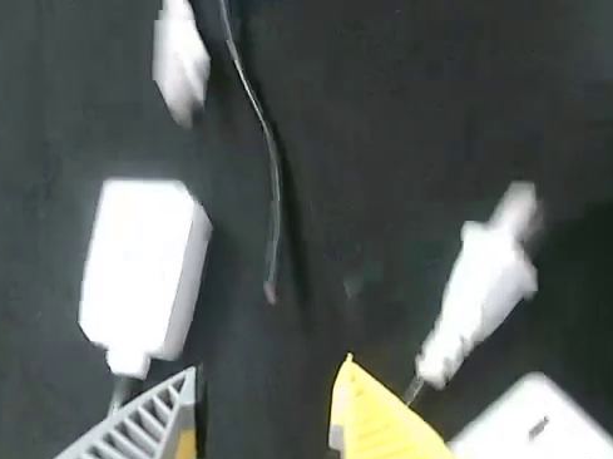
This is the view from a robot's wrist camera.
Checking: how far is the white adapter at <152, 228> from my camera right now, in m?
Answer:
Close to 0.172 meters.
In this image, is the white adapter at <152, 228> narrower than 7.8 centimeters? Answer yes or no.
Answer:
Yes
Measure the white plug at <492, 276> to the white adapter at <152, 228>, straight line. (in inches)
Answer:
roughly 3.8 inches
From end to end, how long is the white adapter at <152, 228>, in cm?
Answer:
6.1 centimeters or so.
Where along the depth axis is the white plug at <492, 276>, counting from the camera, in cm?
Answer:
The white plug at <492, 276> sits about 14.7 centimeters away.
